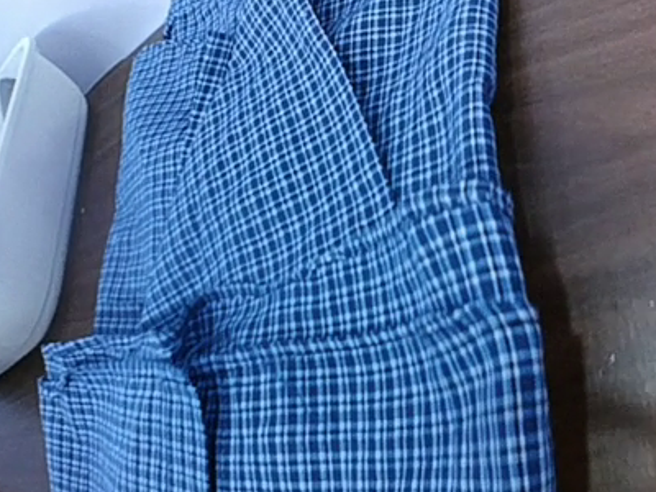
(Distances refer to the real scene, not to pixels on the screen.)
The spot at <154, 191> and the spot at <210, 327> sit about 101 millimeters from each other.
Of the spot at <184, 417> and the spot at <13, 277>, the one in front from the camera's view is the spot at <184, 417>.
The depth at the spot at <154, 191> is 280 millimeters.
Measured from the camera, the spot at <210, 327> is 211 millimeters away.
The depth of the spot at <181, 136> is 279 millimeters.
